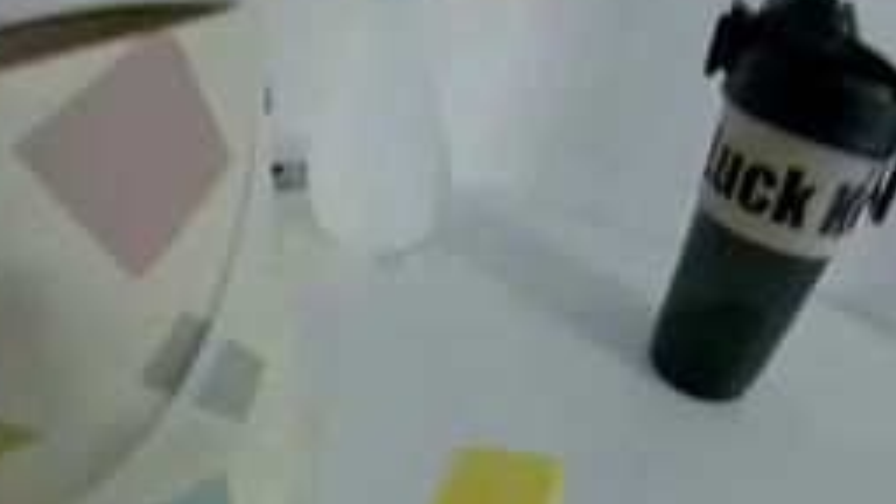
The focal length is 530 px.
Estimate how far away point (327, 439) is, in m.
0.253
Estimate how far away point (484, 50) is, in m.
0.419
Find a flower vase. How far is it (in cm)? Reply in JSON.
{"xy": [376, 155], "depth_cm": 34.1}
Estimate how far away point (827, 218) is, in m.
0.207
